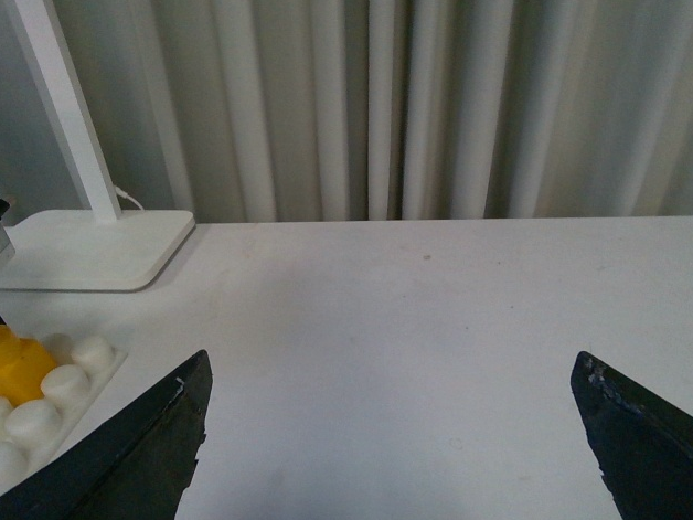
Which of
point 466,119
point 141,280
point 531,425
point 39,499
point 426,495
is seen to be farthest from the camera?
point 466,119

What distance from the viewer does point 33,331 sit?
1.262 ft

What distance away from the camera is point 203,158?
59.1 cm

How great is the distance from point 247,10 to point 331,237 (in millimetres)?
270

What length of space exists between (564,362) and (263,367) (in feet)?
0.766

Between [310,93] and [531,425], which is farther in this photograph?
[310,93]

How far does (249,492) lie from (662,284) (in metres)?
0.423

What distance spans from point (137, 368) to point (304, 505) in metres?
0.179

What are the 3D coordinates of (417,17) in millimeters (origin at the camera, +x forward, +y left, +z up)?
(481, -78, 266)

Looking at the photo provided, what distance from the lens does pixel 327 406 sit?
0.305m

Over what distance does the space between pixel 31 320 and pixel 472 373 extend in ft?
1.282

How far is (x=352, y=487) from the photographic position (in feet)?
0.827

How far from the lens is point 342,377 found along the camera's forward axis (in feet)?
1.085

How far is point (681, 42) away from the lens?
1.511 feet

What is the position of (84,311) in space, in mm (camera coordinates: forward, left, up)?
(409, 246, -49)

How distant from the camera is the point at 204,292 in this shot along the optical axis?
435 millimetres

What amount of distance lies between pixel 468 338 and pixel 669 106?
0.383 meters

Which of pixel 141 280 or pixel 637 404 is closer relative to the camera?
pixel 637 404

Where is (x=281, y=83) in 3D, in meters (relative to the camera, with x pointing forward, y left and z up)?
(0.542, 0.080, 0.218)

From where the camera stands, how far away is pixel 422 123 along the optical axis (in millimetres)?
527

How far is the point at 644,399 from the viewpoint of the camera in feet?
0.262

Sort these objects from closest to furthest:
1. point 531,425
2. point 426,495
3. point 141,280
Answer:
point 426,495 < point 531,425 < point 141,280
